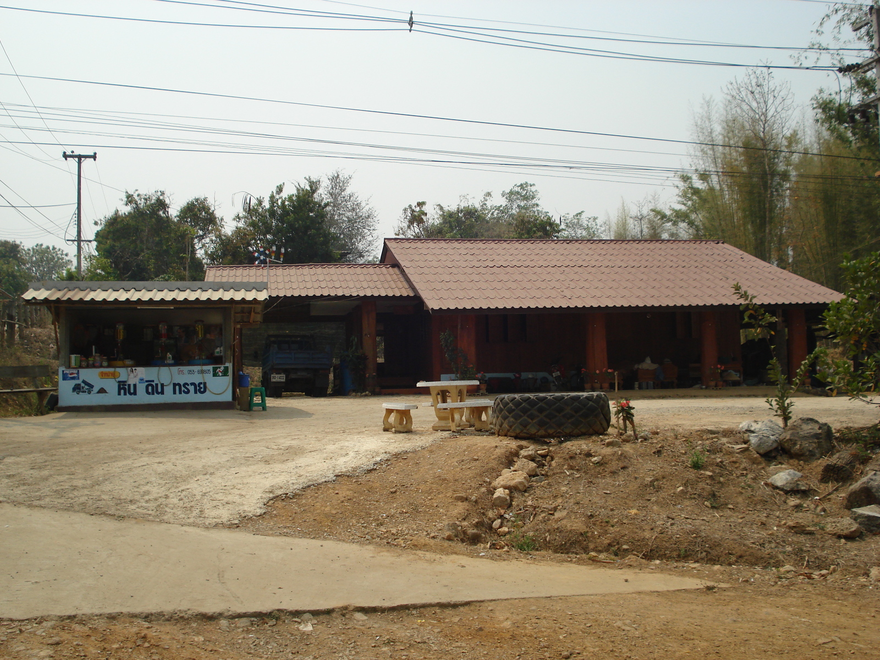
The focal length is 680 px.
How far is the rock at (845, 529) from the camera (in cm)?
677.3
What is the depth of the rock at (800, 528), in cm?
678.9
